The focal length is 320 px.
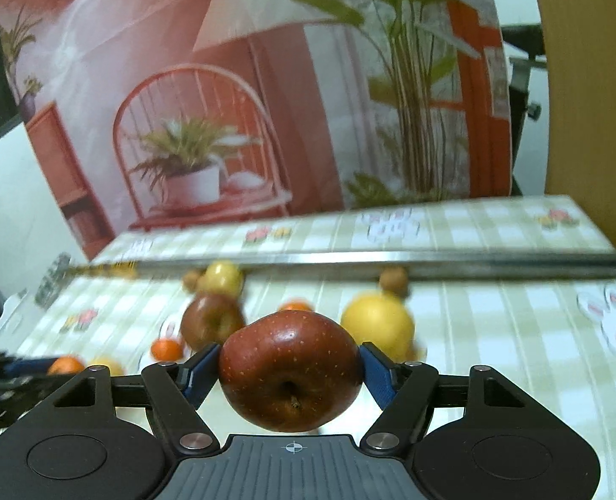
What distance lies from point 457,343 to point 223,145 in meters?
0.606

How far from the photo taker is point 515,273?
28.4cm

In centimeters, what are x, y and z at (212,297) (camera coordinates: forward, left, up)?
(28.3, 8.8, -4.3)

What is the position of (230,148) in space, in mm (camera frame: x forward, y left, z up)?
(664, 167, 225)

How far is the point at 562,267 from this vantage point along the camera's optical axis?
0.860 ft

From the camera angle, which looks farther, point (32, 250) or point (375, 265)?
point (32, 250)

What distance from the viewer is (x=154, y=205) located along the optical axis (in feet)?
2.508

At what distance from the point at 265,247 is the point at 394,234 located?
18.4cm

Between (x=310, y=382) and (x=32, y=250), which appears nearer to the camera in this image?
(x=310, y=382)

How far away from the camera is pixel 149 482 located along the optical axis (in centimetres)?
3.8

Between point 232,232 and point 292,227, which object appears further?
point 232,232

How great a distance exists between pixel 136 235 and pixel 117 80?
38.2cm

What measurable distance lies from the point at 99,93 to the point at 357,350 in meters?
0.824

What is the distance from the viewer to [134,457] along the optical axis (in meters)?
0.043

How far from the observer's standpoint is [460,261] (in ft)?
0.994

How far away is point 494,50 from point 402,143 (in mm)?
297

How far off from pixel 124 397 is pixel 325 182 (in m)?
0.651

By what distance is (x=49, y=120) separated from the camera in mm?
621

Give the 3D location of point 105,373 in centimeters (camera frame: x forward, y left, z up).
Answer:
(7.5, 6.0, -3.6)

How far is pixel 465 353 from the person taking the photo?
23.8 centimetres

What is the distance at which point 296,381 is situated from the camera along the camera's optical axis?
0.373 feet

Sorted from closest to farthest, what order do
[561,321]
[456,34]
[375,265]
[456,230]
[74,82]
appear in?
[561,321]
[375,265]
[456,230]
[456,34]
[74,82]

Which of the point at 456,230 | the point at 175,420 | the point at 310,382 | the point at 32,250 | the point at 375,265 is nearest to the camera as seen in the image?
the point at 175,420
